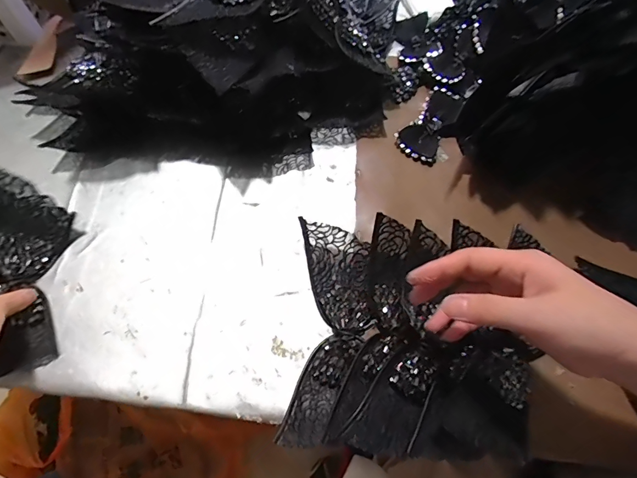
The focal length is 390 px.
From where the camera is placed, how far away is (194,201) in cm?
43.6

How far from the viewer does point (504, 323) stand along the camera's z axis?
25.6 centimetres

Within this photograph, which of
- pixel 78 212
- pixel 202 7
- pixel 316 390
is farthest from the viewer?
pixel 78 212

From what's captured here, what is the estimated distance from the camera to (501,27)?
1.425ft

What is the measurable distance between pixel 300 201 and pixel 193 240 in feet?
0.413

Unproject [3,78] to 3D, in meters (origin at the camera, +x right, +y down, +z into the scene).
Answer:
(-0.425, -0.216, 0.509)

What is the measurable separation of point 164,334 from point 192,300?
41 mm

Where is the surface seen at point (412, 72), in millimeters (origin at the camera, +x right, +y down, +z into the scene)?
(119, -212, 501)

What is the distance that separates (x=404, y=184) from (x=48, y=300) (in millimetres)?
402

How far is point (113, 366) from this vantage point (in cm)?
36.2

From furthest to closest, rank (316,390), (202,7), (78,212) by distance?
(78,212), (202,7), (316,390)

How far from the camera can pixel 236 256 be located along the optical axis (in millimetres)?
407

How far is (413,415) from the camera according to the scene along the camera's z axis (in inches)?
12.75

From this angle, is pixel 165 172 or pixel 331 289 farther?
pixel 165 172

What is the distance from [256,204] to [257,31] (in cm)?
17.9

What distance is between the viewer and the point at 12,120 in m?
0.480

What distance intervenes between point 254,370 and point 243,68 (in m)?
0.291

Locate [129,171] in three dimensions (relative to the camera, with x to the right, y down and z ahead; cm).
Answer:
(-22.3, -7.9, 45.0)

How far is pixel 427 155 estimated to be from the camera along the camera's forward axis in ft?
1.495

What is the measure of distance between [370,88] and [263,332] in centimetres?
30.7

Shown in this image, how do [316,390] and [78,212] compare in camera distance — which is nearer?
[316,390]

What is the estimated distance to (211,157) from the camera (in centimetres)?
45.6
